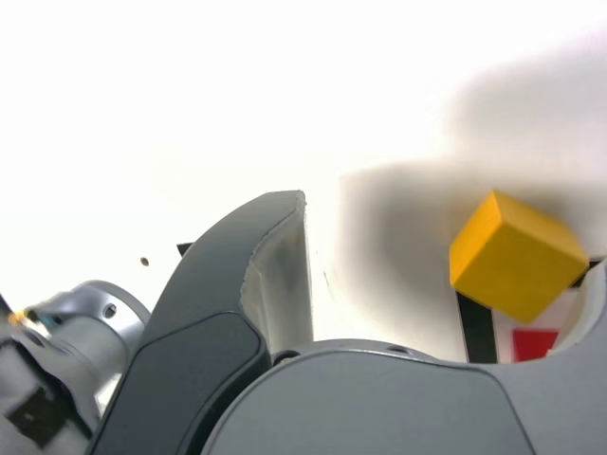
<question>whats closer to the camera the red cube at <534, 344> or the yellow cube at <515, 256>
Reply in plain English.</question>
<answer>Closer: the yellow cube</answer>
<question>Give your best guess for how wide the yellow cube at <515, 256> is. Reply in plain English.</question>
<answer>Probably around 5.3 cm.</answer>
